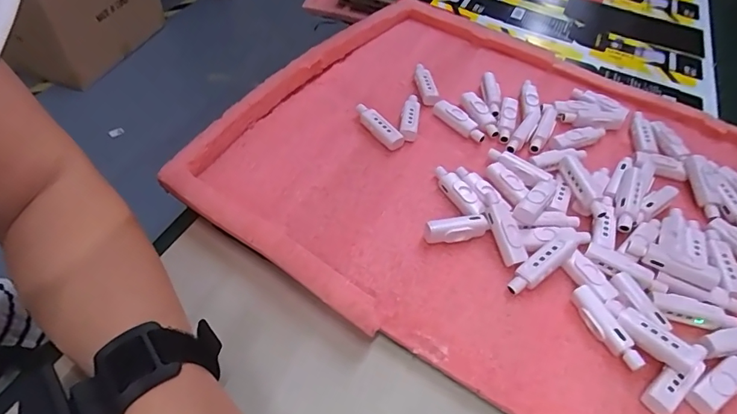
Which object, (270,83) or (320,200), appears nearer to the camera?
(320,200)

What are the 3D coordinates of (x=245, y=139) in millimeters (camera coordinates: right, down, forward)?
(-105, -58, 383)

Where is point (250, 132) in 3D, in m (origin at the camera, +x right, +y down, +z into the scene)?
(-0.103, -0.065, 0.388)

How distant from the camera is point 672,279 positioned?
0.312m

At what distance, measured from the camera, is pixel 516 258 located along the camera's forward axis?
313 mm

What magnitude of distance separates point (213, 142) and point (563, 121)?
319 millimetres

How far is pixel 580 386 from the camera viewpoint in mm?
270

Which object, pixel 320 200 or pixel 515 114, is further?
pixel 515 114

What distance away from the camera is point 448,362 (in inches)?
10.80

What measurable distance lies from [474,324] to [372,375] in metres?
0.073

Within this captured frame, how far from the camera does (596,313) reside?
291 mm

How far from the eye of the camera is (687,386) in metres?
0.263

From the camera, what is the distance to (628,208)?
1.109ft

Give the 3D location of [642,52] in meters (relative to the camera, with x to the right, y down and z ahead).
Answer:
(0.352, -0.199, 0.575)

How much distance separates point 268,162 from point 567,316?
0.829ft

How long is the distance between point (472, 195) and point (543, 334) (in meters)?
0.114

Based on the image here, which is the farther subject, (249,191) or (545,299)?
(249,191)

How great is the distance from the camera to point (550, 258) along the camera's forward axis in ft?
1.011

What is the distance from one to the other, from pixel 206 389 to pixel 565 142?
348 mm

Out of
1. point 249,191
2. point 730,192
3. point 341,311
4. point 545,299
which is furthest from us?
point 730,192

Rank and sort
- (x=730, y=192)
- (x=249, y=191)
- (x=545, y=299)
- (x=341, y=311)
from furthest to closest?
(x=730, y=192) > (x=249, y=191) > (x=545, y=299) > (x=341, y=311)

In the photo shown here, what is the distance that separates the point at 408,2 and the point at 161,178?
15.02 inches

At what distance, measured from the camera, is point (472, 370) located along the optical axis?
0.271 m
